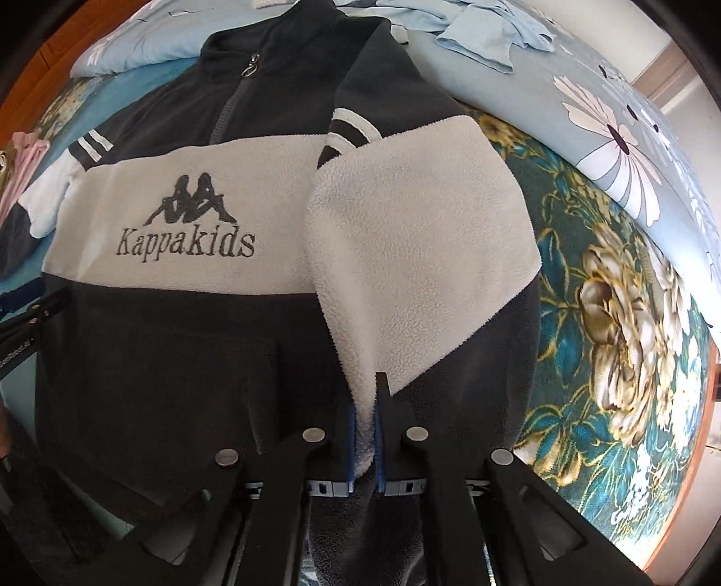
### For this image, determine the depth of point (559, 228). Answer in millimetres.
187

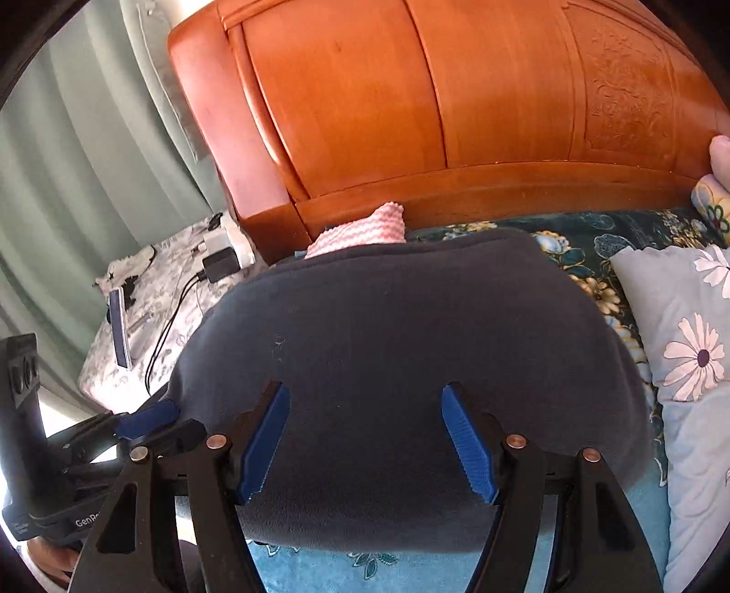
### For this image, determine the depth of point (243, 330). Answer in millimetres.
186

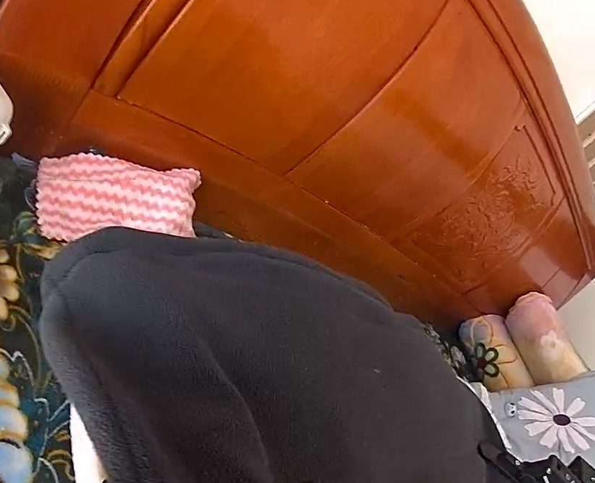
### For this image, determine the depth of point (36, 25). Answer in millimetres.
364

